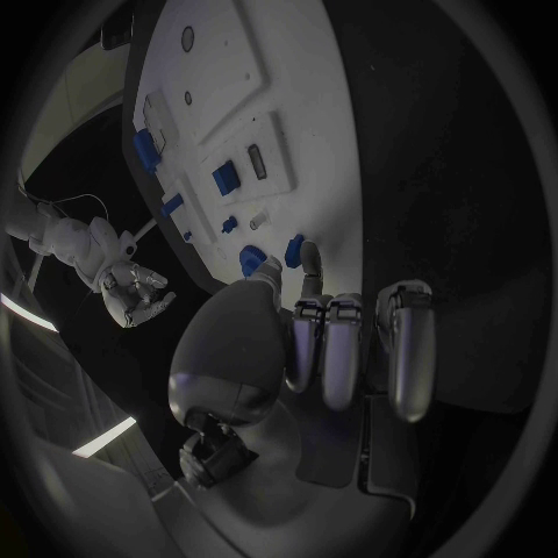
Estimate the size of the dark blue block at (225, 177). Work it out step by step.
True size: about 2.1 cm
Opposite edges: (221, 167), (232, 190)
Apparent size = sqrt((232 - 221)^2 + (190 - 167)^2) = 25 px
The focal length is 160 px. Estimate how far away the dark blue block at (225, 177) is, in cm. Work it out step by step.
Distance from the camera = focal length * true size / apparent size = 160 * 2.1 / 25 = 13.4 cm
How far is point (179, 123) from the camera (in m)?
0.142
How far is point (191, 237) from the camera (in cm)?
30.3
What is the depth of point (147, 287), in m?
0.248
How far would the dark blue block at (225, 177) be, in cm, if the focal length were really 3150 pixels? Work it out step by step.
Distance from the camera = focal length * true size / apparent size = 3150 * 2.1 / 25 = 264.6 cm
